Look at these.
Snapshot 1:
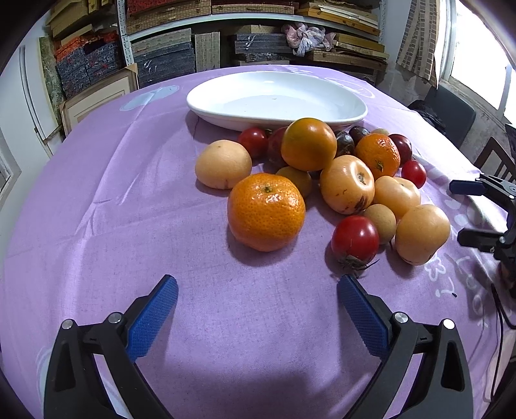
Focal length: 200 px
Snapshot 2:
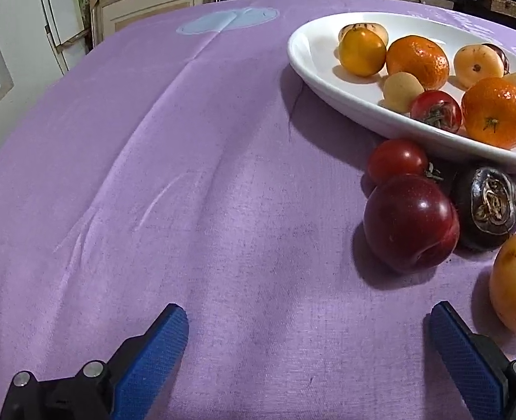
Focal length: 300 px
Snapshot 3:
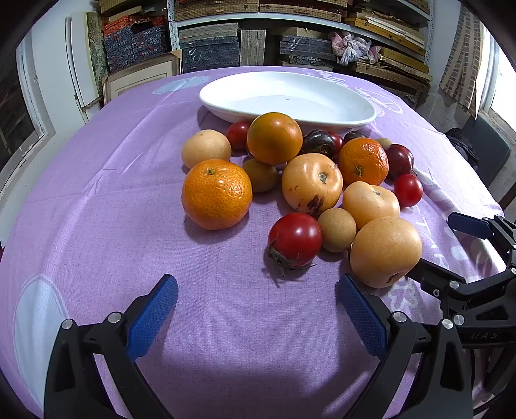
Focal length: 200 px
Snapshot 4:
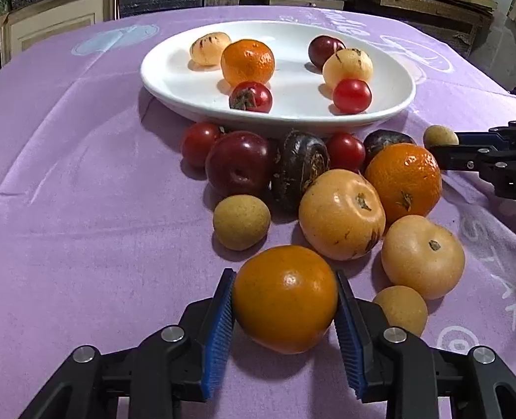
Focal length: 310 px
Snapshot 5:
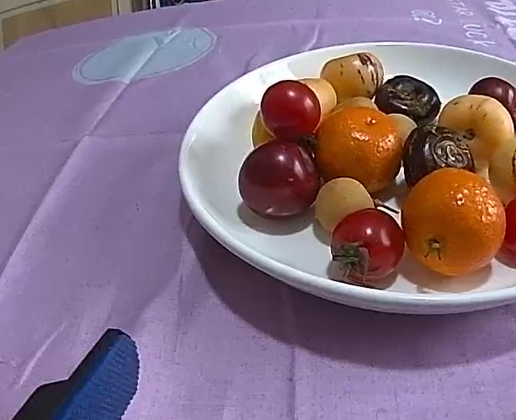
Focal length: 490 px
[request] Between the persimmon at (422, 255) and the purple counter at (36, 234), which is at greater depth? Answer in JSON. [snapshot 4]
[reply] {"estimate": "purple counter"}
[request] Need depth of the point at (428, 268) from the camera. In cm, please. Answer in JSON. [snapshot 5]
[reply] {"estimate_cm": 21.4}
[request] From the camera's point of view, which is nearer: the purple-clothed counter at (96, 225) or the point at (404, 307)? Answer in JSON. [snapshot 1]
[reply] {"estimate": "point at (404, 307)"}
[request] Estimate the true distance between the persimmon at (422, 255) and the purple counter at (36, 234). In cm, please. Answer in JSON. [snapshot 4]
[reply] {"estimate_cm": 22.1}
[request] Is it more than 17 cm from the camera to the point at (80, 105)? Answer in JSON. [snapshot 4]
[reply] {"estimate": true}
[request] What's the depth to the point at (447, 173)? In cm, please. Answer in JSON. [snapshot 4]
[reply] {"estimate_cm": 20.5}
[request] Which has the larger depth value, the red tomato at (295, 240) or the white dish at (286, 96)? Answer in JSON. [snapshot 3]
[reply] {"estimate": "white dish"}
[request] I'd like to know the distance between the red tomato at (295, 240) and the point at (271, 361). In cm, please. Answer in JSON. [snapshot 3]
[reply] {"estimate_cm": 6.8}
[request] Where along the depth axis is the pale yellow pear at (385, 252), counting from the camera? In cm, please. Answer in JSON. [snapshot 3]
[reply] {"estimate_cm": 8.7}
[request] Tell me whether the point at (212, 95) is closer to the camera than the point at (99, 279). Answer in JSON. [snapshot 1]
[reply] {"estimate": false}
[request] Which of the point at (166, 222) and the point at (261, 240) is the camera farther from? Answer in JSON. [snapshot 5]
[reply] {"estimate": "point at (166, 222)"}
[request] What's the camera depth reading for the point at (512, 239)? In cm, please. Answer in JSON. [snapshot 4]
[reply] {"estimate_cm": 16.1}
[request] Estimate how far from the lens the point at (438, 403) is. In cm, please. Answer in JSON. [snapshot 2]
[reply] {"estimate_cm": 8.0}
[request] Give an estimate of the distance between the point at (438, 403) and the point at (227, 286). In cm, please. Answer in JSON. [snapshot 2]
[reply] {"estimate_cm": 10.1}
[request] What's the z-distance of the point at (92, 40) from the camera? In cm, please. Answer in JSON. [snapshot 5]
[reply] {"estimate_cm": 59.2}
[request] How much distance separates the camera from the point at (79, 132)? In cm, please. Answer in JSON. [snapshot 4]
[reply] {"estimate_cm": 23.0}
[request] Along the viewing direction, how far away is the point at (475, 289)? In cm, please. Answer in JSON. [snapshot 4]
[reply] {"estimate_cm": 13.8}
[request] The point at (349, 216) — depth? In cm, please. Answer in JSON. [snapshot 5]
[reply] {"estimate_cm": 20.8}
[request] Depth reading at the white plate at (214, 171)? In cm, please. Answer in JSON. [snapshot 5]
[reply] {"estimate_cm": 27.4}
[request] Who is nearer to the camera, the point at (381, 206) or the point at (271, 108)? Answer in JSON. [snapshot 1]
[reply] {"estimate": "point at (381, 206)"}
